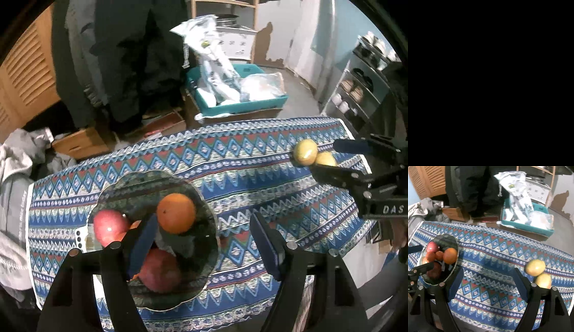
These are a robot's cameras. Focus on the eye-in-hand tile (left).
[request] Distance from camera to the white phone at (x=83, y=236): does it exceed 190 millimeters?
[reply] Yes.
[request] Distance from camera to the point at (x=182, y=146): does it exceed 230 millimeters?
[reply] Yes.
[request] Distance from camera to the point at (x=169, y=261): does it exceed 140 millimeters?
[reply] Yes.
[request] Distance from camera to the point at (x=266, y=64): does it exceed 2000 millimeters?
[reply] No.
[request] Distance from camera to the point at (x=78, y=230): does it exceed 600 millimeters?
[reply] No.
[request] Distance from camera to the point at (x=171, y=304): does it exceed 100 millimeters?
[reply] Yes.
